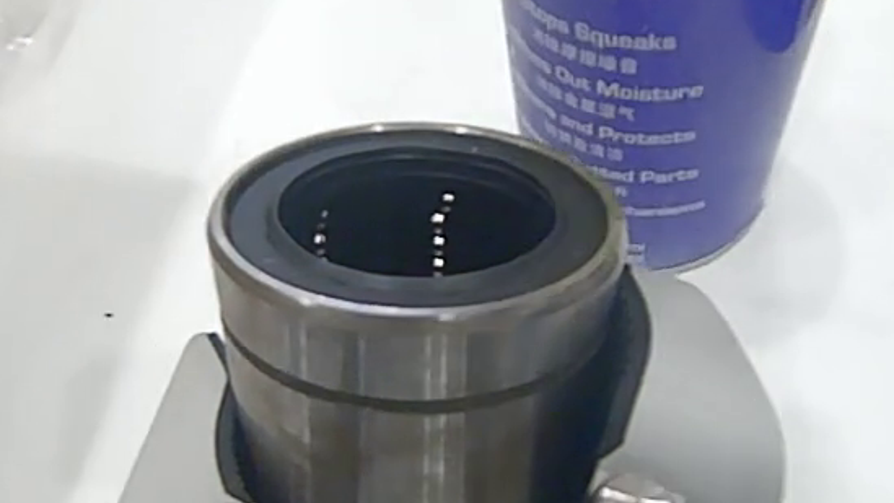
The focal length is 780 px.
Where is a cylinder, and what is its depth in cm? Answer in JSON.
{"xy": [414, 292], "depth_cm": 8.6}
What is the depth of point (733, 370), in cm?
9.8
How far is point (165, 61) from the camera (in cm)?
28.2
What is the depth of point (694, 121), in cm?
15.6
